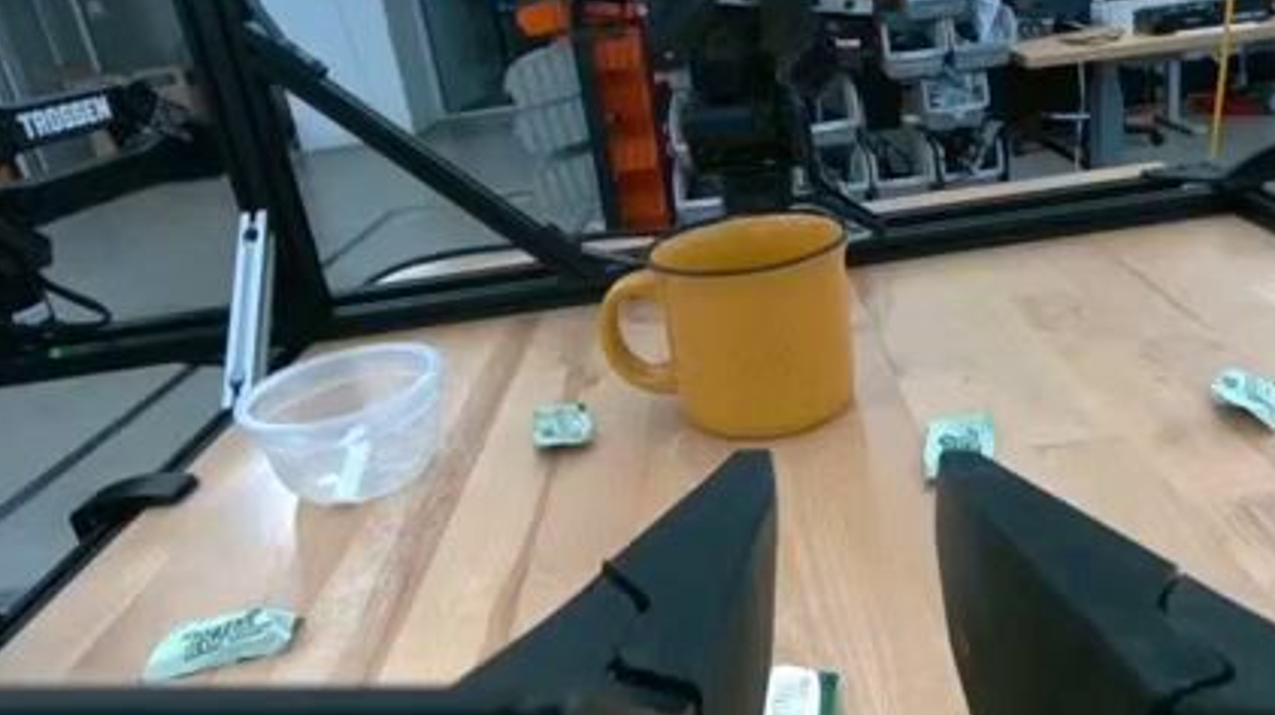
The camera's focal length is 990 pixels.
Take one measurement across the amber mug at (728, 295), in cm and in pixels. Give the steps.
True span ≈ 12.2 cm
Edge pixels: (728, 219), (728, 437)
Span in pixels = 437 - 219 = 218 px
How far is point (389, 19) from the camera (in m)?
5.005
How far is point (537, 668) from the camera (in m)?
0.062
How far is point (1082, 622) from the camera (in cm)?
6.9
